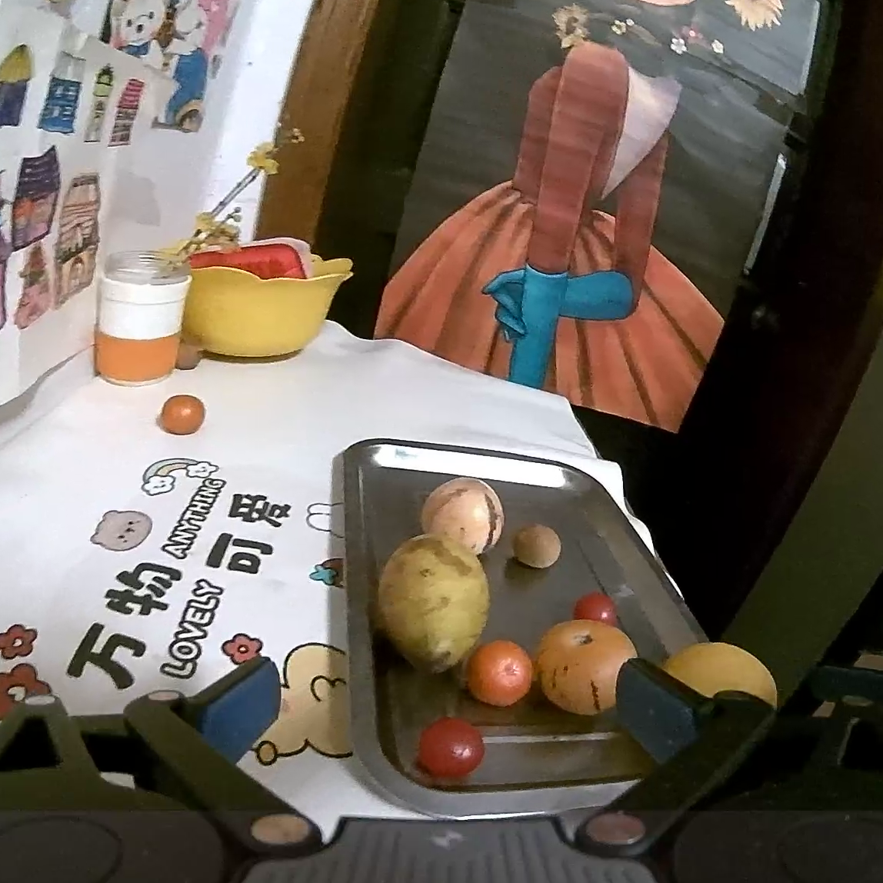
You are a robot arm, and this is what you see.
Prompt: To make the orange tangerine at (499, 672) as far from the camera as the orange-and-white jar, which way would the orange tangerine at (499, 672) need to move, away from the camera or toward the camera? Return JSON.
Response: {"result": "away from the camera"}

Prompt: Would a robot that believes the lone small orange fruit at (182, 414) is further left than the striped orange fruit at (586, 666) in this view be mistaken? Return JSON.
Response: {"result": "no"}

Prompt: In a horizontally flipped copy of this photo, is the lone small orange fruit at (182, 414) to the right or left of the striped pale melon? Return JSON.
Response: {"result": "right"}

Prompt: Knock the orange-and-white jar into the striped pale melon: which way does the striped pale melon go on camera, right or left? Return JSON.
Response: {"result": "right"}

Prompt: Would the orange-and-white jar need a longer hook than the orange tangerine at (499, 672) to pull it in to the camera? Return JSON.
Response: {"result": "yes"}

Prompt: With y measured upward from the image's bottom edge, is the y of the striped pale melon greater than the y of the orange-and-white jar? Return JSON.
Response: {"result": "no"}

